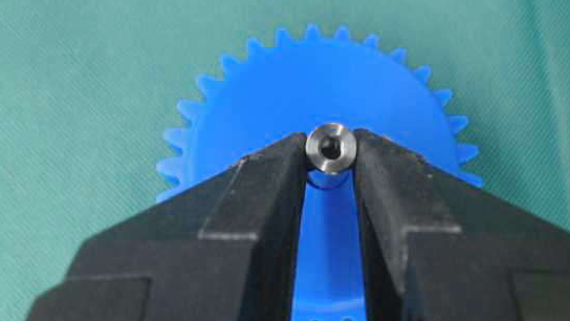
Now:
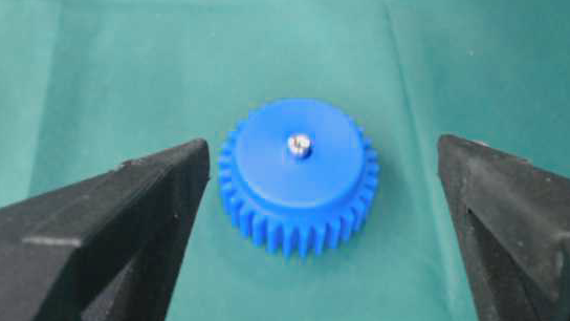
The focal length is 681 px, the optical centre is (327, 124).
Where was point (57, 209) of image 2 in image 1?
on the gripper
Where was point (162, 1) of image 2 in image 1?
out of view
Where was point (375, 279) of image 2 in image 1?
out of view
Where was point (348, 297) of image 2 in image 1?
out of view
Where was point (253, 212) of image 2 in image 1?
hidden
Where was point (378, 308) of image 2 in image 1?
out of view
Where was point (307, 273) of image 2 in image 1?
out of view
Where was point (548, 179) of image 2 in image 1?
on the gripper
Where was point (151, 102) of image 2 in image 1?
[34, 9]
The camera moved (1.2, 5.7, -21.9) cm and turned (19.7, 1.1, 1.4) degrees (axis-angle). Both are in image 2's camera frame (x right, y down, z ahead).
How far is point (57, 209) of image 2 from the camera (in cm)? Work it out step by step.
In image 1: it moves with the camera, so can't triangulate
Estimated depth ≈ 9.9 cm
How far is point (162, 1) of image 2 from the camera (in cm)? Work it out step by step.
In image 1: out of view, so can't triangulate
Estimated depth ≈ 49.1 cm
